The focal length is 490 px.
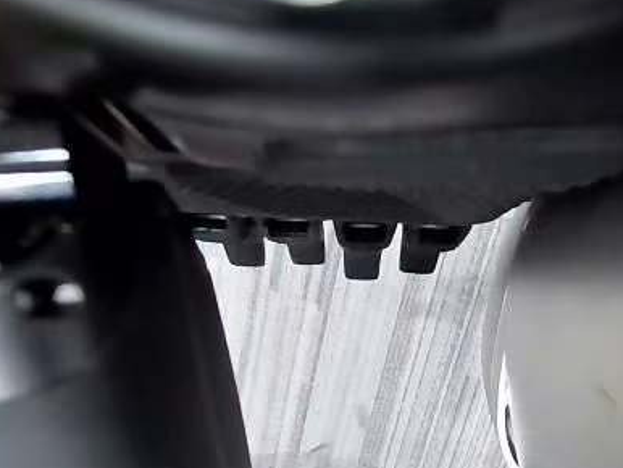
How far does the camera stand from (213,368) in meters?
0.073

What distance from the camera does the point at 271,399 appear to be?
792mm

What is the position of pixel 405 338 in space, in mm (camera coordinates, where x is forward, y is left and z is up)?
(693, -137, -152)

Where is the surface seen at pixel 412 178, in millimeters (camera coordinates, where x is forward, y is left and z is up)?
(66, -14, 8)

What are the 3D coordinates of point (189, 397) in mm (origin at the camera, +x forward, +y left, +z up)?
(67, 16, -22)

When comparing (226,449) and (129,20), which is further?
(226,449)

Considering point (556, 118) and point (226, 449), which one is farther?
point (226, 449)

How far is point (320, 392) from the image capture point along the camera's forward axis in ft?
2.491

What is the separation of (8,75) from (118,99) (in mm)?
10

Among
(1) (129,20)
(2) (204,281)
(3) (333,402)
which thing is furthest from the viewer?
(3) (333,402)

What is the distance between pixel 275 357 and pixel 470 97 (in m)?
0.765

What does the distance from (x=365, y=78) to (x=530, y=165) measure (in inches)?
0.99

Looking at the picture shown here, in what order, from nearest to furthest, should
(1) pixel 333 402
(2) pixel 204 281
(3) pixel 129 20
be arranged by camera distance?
(3) pixel 129 20, (2) pixel 204 281, (1) pixel 333 402

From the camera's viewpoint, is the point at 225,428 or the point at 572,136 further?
the point at 225,428

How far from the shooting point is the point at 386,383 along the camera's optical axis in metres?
0.714

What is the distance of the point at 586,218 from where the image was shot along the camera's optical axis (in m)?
0.071

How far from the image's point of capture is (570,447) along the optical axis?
65 millimetres

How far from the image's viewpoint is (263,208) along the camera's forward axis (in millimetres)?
83

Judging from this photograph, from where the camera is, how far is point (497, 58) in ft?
0.161

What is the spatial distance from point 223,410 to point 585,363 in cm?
5.4

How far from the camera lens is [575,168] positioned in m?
0.061

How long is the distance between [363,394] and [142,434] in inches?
28.14
